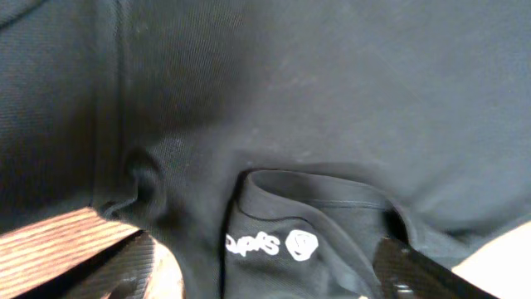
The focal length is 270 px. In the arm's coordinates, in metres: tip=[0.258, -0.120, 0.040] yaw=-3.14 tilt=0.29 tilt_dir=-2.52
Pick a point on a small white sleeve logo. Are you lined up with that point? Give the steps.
Small white sleeve logo: pixel (301, 241)
Spot straight below the gripper: (243, 191)
Error right in the picture ≈ 0.032 m
Error up in the picture ≈ -0.031 m
Picture right, in the arm's axes = (cos(yaw), sin(yaw)) = (cos(-3.14), sin(-3.14)) = (-1.000, -0.002)
Picture up, in the arm's axes = (-sin(yaw), cos(yaw)) = (0.002, -1.000)
Move = error right · picture right + error up · picture up = 0.032 · (-1.000, -0.002) + (-0.031) · (0.002, -1.000) = (-0.032, 0.031) m
Target = tip + move = (0.258, -0.120) + (-0.032, 0.031) = (0.226, -0.089) m
Length of the move = √((-0.032)² + 0.031²) = 0.045 m
Lined up (within 0.02 m)? 0.045 ≥ 0.02, so no
